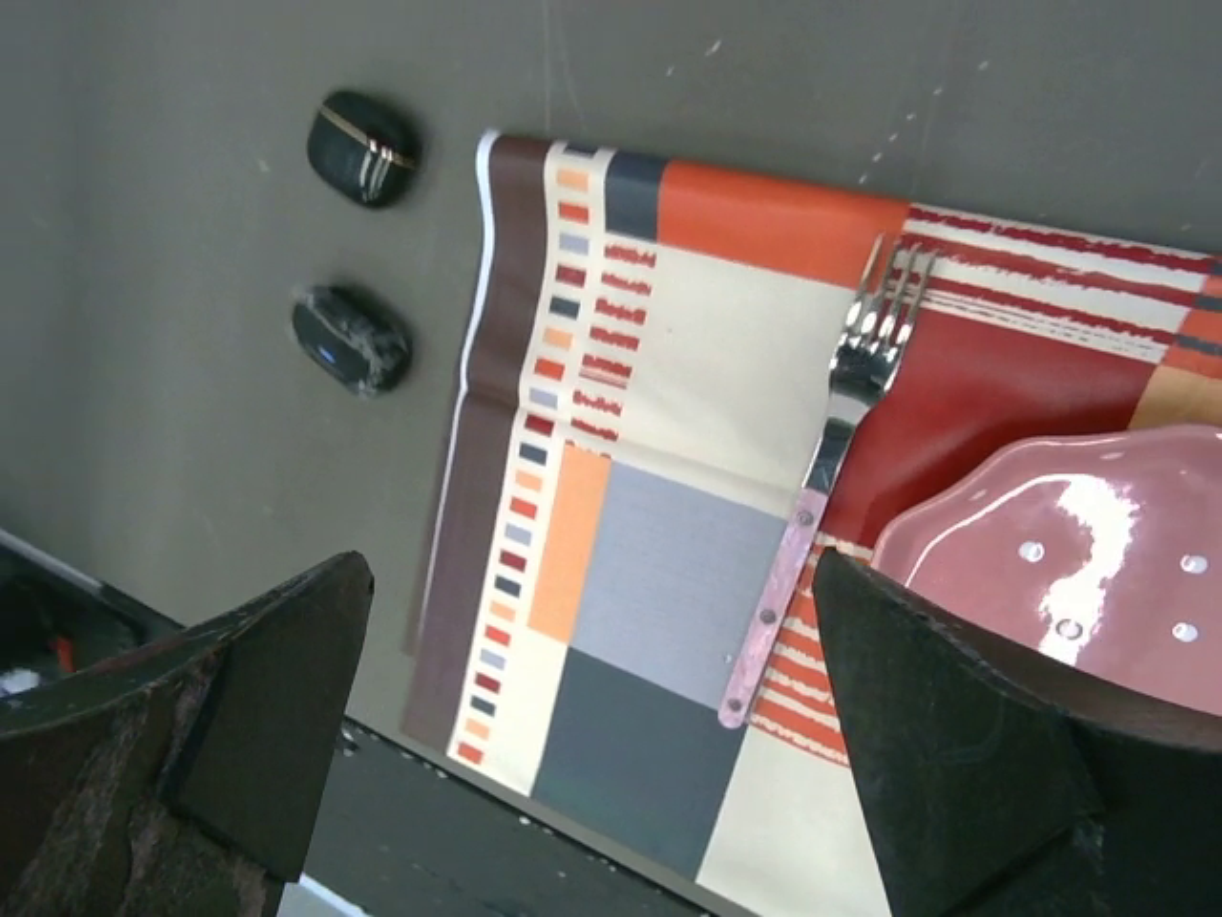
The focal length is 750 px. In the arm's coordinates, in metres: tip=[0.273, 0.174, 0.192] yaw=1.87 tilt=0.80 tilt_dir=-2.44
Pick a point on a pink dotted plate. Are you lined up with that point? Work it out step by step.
Pink dotted plate: pixel (1070, 554)
Spot straight below the gripper: (754, 457)
Offset right in the image ~ 0.117 m
Offset up in the image ~ -0.028 m
Image right, in the arm's axes = (cos(yaw), sin(yaw)) = (cos(1.87), sin(1.87)) = (-0.295, 0.956)
Image up, in the arm's axes = (-sin(yaw), cos(yaw)) = (-0.956, -0.295)
Move = offset right * image right + offset up * image up = 0.117 * (-0.295, 0.956) + (-0.028) * (-0.956, -0.295) = (-0.008, 0.120) m
Target = tip + move = (0.273, 0.174) + (-0.008, 0.120) = (0.265, 0.294) m
Length of the move = sqrt((-0.008)**2 + 0.120**2) = 0.120 m
Lined up (within 0.02 m)? 0.120 >= 0.02, so no
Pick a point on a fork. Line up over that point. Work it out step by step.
Fork: pixel (821, 497)
Spot straight below the gripper: (754, 457)
Offset right in the image ~ 0.028 m
Offset up in the image ~ -0.014 m
Image right, in the arm's axes = (cos(yaw), sin(yaw)) = (cos(1.87), sin(1.87)) = (-0.295, 0.956)
Image up, in the arm's axes = (-sin(yaw), cos(yaw)) = (-0.956, -0.295)
Move = offset right * image right + offset up * image up = 0.028 * (-0.295, 0.956) + (-0.014) * (-0.956, -0.295) = (0.005, 0.031) m
Target = tip + move = (0.273, 0.174) + (0.005, 0.031) = (0.278, 0.205) m
Length of the move = sqrt(0.005**2 + 0.031**2) = 0.031 m
Lined up already (within 0.02 m)? 0.031 >= 0.02, so no
